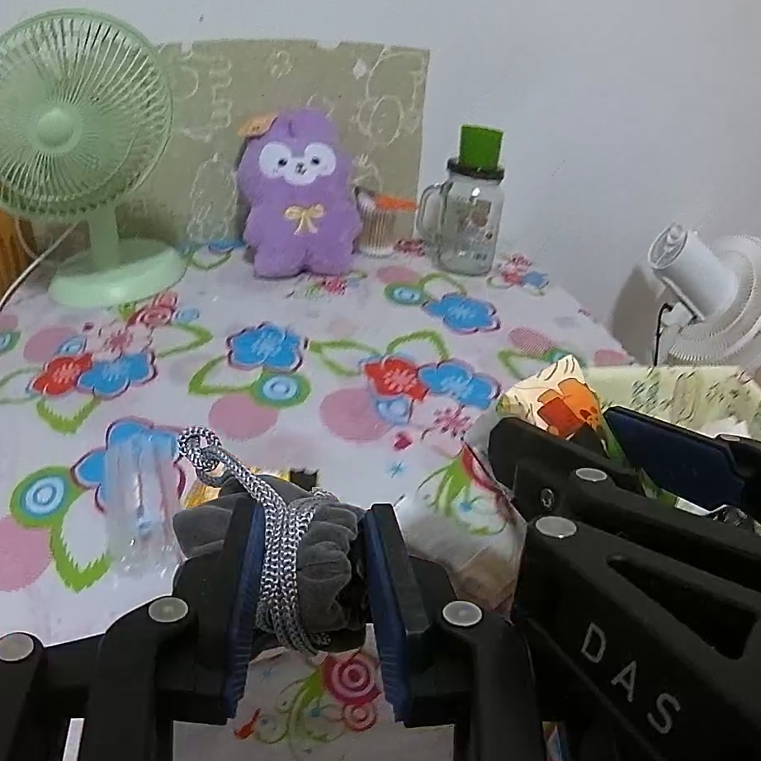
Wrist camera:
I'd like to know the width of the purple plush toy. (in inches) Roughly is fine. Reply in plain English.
Edge to edge, the purple plush toy spans 5 in.

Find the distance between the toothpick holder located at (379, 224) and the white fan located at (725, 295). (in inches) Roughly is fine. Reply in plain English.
From the toothpick holder to the white fan located at (725, 295) it is 24 in.

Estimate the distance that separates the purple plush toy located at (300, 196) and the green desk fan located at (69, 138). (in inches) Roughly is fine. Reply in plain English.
The Euclidean distance from the purple plush toy to the green desk fan located at (69, 138) measures 11 in.

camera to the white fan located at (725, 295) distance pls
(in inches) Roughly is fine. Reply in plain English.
Measured from the camera, the white fan located at (725, 295) is 24 in away.

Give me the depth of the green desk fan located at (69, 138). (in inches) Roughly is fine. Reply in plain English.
Along the camera's viewing axis, the green desk fan located at (69, 138) is 15 in out.

